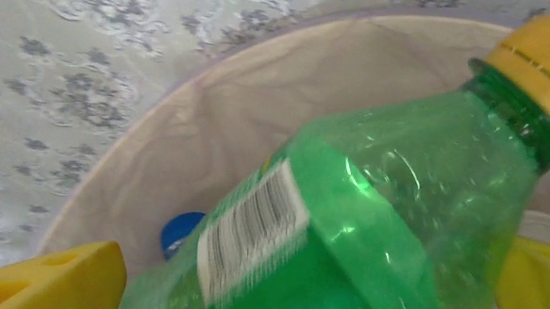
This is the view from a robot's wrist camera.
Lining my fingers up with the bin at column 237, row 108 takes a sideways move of 4 centimetres to the left.
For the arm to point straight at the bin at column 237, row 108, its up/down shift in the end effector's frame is 2 centimetres down.
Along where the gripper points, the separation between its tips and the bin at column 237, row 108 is 14 centimetres.
